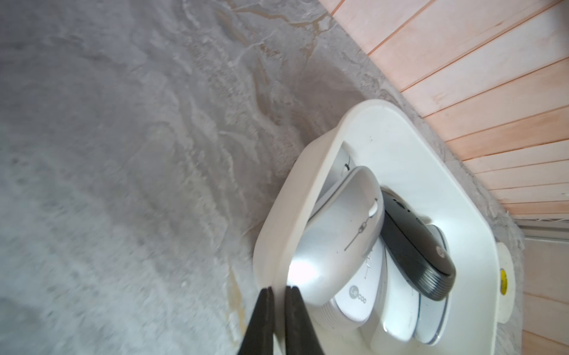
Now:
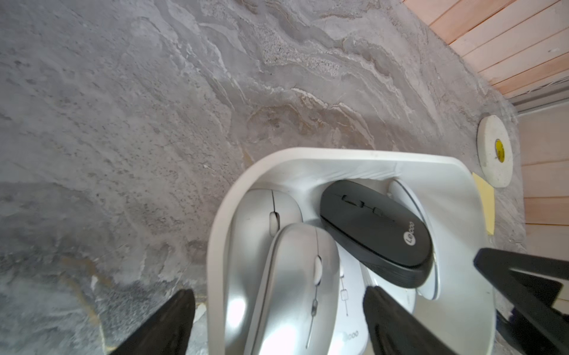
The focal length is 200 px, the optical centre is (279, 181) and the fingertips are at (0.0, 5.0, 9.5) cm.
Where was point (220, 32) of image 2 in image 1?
[237, 141]
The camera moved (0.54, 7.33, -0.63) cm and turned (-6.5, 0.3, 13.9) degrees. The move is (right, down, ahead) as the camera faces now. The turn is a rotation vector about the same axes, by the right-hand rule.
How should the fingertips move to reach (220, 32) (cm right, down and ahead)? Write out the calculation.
Match in image 1: (237, 141)
Lens distortion: small
Corrected for the turn = (237, 141) rotated by (6.5, -0.3, -13.9) degrees = (223, 129)
Shift in y = 129 - 32 = 97 px
Pixels from centre = 129 - 181 = -52 px
Depth = (focal length * move down - pixels from centre * move ahead) / shift = (200 * 7.33 - (-52) * (-0.63)) / 97 = (1466 - 32.76) / 97 = 1433.24 / 97 = 14.8 cm
Right of the camera ≈ -4.4 cm
Down from the camera ≈ -10.4 cm
From the fingertips = (right, down, depth) - fingertips = (-4.4, -10.4, 14.8) - (0.0, 5.0, 9.5) = (-4.4, -15.4, 5.3) cm
Between the fingers? no
